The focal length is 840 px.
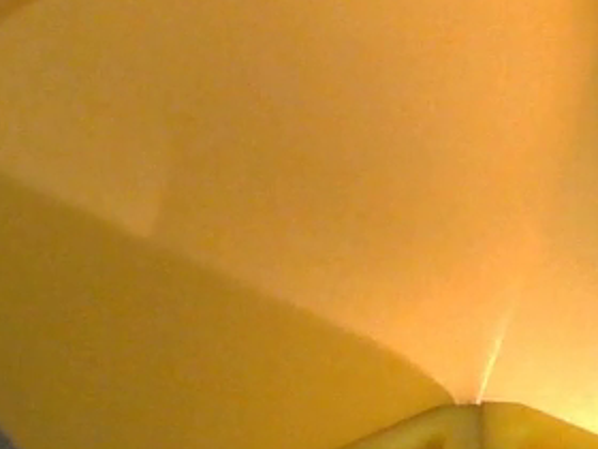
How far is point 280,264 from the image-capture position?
2.87 inches

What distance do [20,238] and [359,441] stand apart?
39 millimetres

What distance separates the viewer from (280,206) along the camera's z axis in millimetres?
71

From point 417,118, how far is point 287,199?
0.049ft

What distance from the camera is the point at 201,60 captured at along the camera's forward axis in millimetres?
63

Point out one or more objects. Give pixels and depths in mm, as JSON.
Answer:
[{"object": "creased paper", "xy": [325, 114], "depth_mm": 71}]

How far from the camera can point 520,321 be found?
9.3 centimetres

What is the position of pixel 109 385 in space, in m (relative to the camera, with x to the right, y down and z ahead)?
(-0.014, 0.012, 0.068)

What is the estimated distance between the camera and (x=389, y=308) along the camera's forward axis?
0.081 meters

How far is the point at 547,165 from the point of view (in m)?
0.088

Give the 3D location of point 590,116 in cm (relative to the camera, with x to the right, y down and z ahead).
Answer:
(3.3, -1.2, 9.0)

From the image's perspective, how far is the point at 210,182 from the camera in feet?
0.219

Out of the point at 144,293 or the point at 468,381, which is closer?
the point at 144,293

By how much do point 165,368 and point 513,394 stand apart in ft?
0.146

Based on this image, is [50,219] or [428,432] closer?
[50,219]

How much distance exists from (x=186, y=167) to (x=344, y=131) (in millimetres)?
14

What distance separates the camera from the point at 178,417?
72 mm

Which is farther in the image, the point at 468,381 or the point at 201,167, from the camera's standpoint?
the point at 468,381
